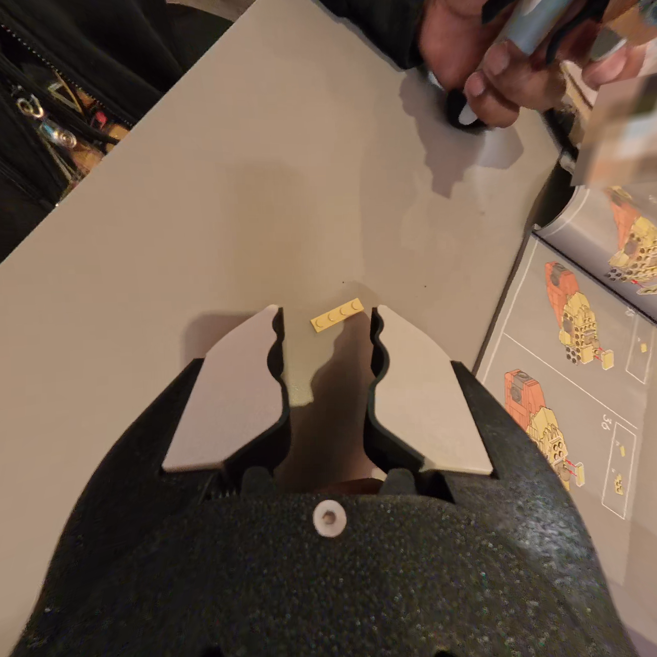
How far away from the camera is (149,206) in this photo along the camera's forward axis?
150mm

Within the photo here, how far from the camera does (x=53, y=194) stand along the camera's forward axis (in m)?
0.150

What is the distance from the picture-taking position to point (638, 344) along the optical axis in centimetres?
20.6

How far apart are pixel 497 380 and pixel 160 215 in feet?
0.714

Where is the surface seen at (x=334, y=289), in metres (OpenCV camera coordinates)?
(0.004, -0.023, 0.164)

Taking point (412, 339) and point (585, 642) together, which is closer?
point (585, 642)

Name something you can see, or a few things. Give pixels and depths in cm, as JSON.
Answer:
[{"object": "small yellow four-stud plate", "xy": [336, 319], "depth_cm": 15.7}, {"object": "booklet", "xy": [568, 390], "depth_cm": 18.1}, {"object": "beige tabletop", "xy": [213, 213], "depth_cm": 15.8}]

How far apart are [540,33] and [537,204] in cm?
10.8

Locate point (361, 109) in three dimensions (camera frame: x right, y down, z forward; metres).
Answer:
(0.025, -0.165, 0.207)

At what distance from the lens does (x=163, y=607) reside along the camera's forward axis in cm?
4.0

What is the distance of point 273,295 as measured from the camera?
0.505 feet

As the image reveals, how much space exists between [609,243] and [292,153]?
8.81 inches

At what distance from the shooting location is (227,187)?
6.46 inches

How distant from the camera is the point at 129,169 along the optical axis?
15.2 cm

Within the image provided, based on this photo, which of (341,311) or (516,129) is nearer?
(341,311)

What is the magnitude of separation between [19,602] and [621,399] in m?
0.330

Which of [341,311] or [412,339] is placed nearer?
[412,339]

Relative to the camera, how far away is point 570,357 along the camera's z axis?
189 mm
